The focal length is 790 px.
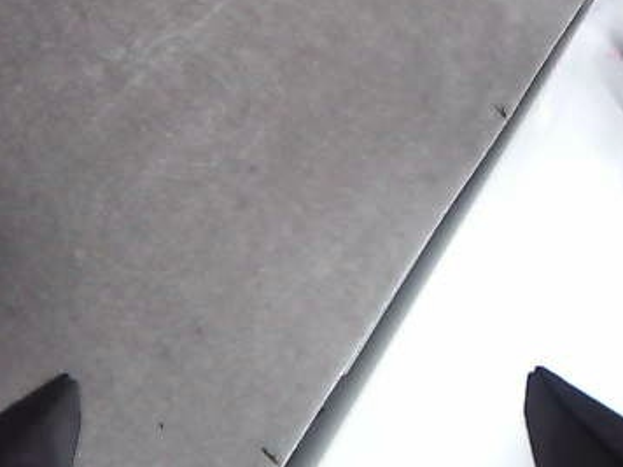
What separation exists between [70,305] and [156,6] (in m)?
0.13

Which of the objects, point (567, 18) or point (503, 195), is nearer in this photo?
point (503, 195)

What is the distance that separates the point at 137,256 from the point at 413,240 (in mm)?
132

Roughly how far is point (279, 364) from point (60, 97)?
0.14 meters

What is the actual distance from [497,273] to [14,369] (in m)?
0.23

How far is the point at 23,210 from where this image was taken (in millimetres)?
287

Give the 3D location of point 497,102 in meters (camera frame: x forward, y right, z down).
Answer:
(0.417, 0.098, -0.069)

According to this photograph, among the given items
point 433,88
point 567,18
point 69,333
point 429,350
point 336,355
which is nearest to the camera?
point 69,333

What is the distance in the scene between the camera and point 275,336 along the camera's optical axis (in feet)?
1.06

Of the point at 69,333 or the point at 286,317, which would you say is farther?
the point at 286,317

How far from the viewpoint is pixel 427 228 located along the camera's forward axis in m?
0.38

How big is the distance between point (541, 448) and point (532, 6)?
382 millimetres

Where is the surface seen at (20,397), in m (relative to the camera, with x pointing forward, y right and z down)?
(0.273, -0.099, 0.056)

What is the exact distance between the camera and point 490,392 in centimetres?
36.8

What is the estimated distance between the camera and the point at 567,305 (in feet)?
1.33

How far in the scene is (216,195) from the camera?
1.067ft

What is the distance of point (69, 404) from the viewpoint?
0.390 feet

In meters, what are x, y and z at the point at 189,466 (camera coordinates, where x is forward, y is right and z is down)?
(0.296, -0.045, 0.085)

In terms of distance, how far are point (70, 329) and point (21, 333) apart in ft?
0.05

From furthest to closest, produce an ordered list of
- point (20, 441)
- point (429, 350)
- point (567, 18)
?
point (567, 18) > point (429, 350) > point (20, 441)

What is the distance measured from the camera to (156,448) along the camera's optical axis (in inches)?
11.46

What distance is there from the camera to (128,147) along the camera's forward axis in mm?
311
